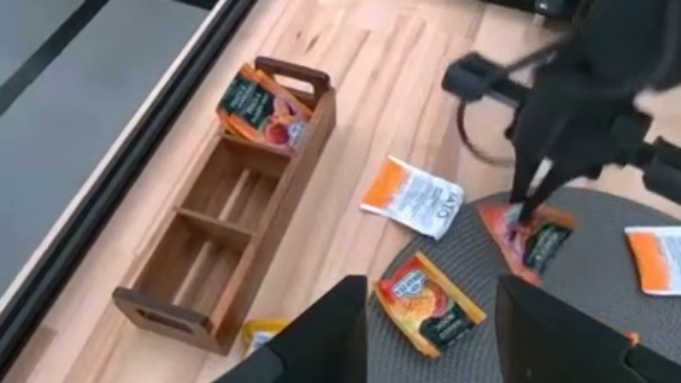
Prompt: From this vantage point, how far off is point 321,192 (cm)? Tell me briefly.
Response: Estimated at 50.2 cm.

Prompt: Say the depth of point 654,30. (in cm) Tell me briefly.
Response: I'd say 26.6 cm.

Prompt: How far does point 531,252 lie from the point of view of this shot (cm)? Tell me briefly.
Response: 45.6 cm, roughly.

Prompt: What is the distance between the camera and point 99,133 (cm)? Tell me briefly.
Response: 162.5 cm from the camera.

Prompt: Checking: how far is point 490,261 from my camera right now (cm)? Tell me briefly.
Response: I'd estimate 45.9 cm.

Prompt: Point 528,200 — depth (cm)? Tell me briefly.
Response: The camera is 41.6 cm from point 528,200.

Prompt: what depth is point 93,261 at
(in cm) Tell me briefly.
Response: The camera is 47.0 cm from point 93,261.

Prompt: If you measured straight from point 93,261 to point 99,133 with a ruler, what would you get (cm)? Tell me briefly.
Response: Close to 126.8 cm.

